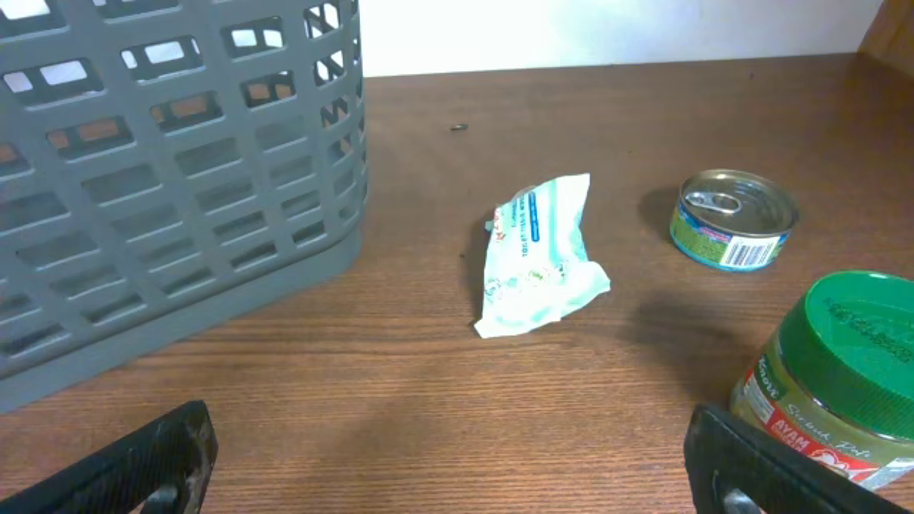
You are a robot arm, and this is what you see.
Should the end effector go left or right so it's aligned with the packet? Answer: right
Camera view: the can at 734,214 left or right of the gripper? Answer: right
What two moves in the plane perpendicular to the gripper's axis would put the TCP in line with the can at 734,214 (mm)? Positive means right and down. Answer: (189, 33)
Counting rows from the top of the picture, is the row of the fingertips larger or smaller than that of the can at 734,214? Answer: larger
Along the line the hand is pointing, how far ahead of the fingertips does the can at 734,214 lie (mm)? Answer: 225
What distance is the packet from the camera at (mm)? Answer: 262
